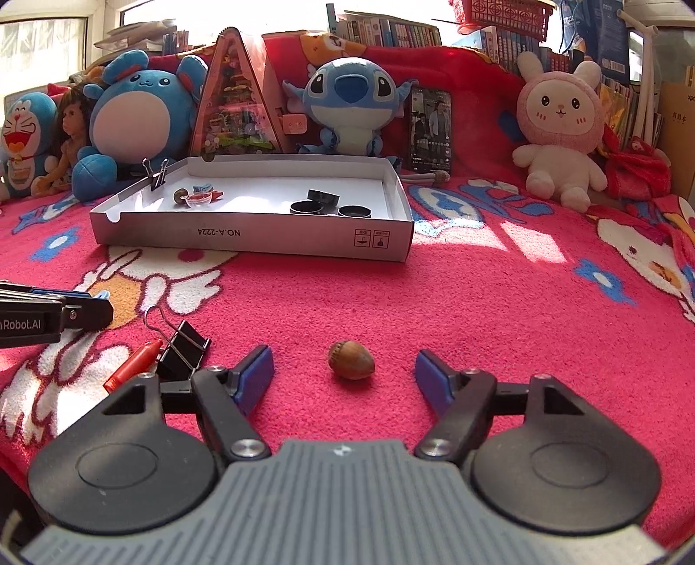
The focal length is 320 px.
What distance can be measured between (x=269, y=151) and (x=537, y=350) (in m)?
0.46

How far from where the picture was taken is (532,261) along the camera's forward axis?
272 millimetres

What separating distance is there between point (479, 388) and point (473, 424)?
0.84 inches

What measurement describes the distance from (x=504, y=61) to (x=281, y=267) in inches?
23.68

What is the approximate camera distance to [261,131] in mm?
462

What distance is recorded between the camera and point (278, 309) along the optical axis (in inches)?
7.94

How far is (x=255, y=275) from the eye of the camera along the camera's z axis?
231 millimetres

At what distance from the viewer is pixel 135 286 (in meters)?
0.21

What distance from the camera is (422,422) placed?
0.13 meters

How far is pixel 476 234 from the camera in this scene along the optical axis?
0.999 ft

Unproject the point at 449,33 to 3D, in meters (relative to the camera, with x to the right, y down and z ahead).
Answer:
(0.236, -0.546, 0.545)

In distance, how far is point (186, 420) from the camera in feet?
0.38

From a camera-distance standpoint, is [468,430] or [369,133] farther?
[369,133]

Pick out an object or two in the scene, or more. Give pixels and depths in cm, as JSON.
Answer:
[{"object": "black binder clip", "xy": [182, 347], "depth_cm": 15.2}, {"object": "white box", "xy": [260, 237], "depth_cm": 24.7}, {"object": "red blanket", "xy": [499, 313], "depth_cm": 20.1}, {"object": "red crayon", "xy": [132, 365], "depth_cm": 13.4}]

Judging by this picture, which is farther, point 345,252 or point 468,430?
point 345,252

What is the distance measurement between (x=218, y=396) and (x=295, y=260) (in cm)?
17.9

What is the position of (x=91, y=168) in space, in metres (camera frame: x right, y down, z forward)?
(-0.374, -0.161, 0.351)

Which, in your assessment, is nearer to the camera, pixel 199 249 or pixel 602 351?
pixel 602 351
